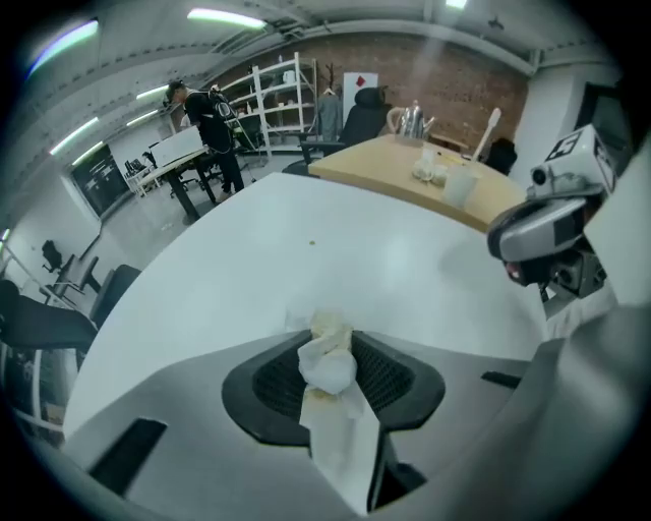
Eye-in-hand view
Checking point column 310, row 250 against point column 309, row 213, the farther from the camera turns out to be point column 309, row 213.
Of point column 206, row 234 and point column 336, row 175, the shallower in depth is point column 206, row 234.
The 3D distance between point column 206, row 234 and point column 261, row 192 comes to 0.133 m.
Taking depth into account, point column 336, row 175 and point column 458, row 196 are 0.291 m apart.
